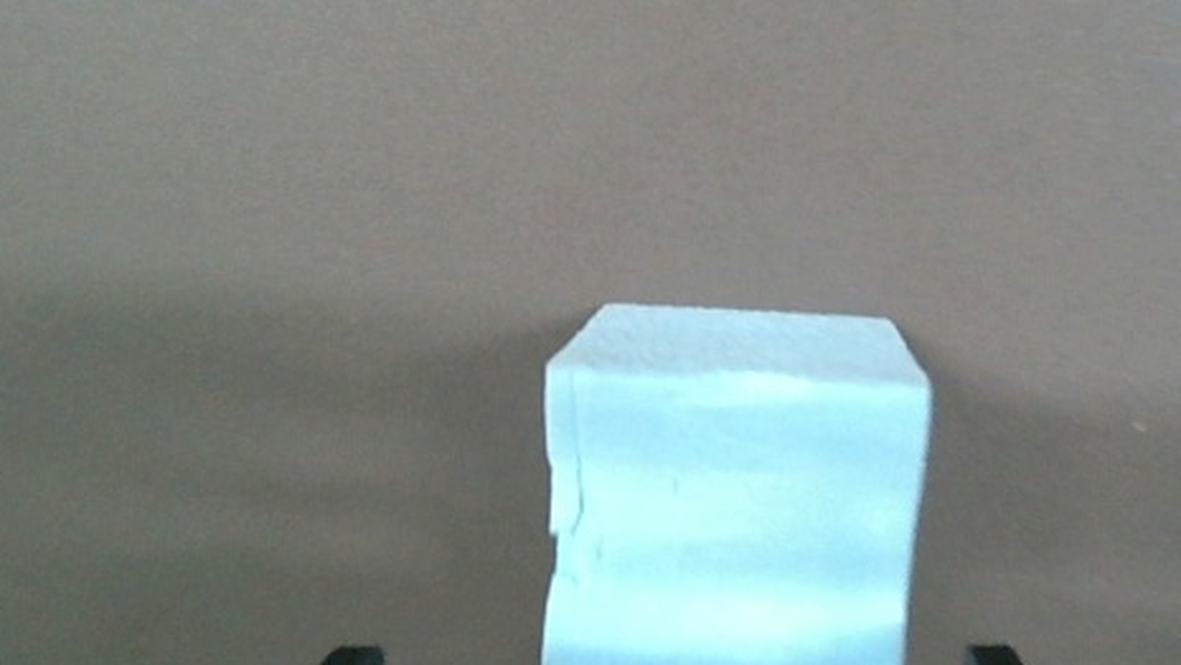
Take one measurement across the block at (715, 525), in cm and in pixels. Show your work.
Real size ≈ 5.5 cm
Edges: (552, 517), (912, 536)
Size in pixels = √((912 − 552)² + (536 − 517)²) = 361 px
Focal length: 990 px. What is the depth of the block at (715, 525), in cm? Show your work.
Distance = focal length × real size / size in pixels = 990 × 5.5 / 361 = 15.1 cm
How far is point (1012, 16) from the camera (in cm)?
18.8
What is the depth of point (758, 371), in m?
0.149
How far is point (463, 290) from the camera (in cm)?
20.0
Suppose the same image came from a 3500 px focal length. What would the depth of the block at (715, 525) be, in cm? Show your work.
Distance = focal length × real size / size in pixels = 3500 × 5.5 / 361 = 53.3 cm
